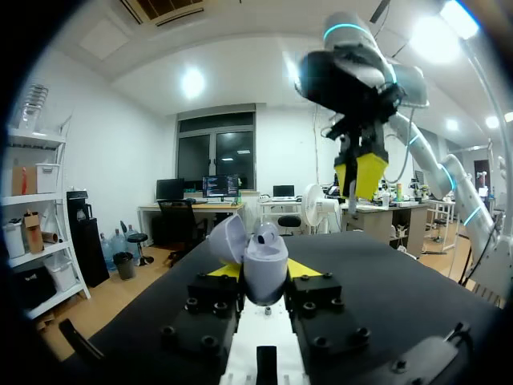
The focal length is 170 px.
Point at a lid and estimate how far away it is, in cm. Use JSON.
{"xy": [228, 238], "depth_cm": 9.6}
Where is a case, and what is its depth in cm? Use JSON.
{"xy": [268, 258], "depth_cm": 8.6}
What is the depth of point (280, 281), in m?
0.09
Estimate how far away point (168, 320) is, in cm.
18.2
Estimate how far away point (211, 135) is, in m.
3.00
